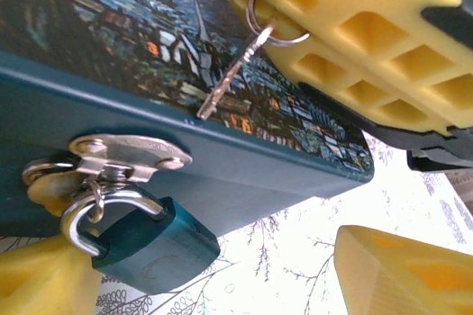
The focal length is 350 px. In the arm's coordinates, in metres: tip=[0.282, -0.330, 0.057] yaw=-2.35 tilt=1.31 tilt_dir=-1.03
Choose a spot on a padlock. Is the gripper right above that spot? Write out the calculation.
Padlock: at (158, 247)
Where the gripper would land: (133, 281)
Gap right in the image ≈ -0.021 m, ignoring height (the point only appears right of the landing spot because of the viewpoint)
Gap up in the image ≈ -0.008 m, ignoring height (the point only appears above the landing spot because of the viewpoint)
Image right, in the arm's axes = (cos(yaw), sin(yaw)) = (cos(-2.35), sin(-2.35)) = (-0.703, -0.711)
Image up, in the arm's axes = (-sin(yaw), cos(yaw)) = (0.711, -0.703)
Move = gap right × image right + gap up × image up = -0.021 × (-0.703, -0.711) + (-0.008) × (0.711, -0.703) = (0.009, 0.021) m
Target = tip + move = (0.282, -0.330) + (0.009, 0.021) = (0.291, -0.309) m
Length of the move = √(0.009² + 0.021²) = 0.023 m
Lined up (within 0.02 m)? 0.023 ≥ 0.02, so no
